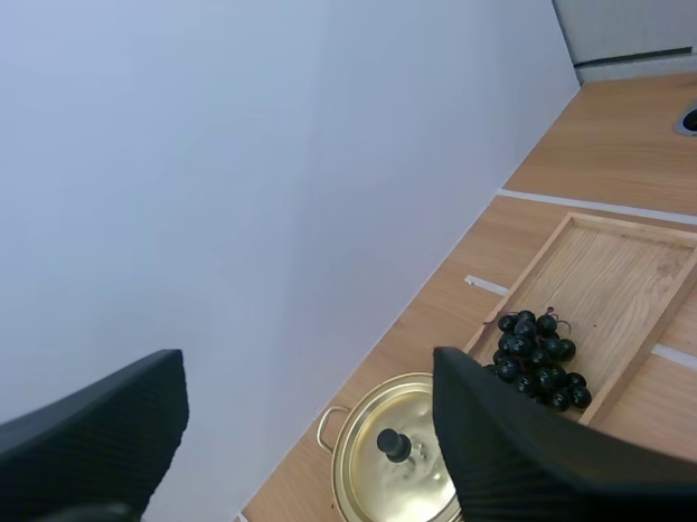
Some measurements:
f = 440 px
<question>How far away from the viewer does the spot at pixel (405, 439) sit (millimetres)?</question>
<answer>The spot at pixel (405, 439) sits about 427 millimetres away.</answer>
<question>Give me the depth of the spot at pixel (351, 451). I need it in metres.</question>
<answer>Roughly 0.476 metres from the viewpoint.</answer>
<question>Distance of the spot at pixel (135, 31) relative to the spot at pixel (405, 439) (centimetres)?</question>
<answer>About 45.7 centimetres.</answer>
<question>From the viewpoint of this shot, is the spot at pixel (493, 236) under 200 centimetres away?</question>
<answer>yes</answer>
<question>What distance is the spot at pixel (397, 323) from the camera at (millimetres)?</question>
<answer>Roughly 655 millimetres.</answer>
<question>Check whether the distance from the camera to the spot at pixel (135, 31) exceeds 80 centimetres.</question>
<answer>no</answer>
